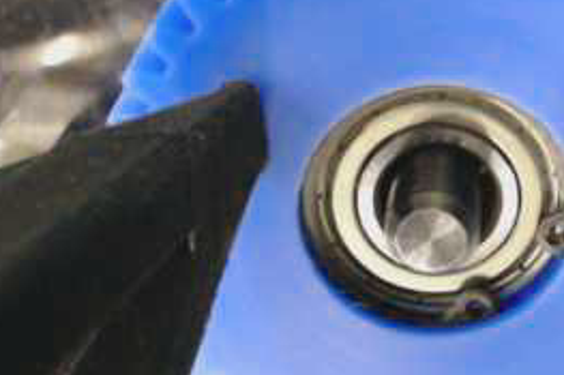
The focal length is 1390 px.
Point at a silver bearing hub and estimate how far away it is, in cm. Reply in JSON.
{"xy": [438, 193], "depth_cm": 16.4}
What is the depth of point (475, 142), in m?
0.170
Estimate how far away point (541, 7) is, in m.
0.159
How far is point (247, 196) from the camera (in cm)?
15.6
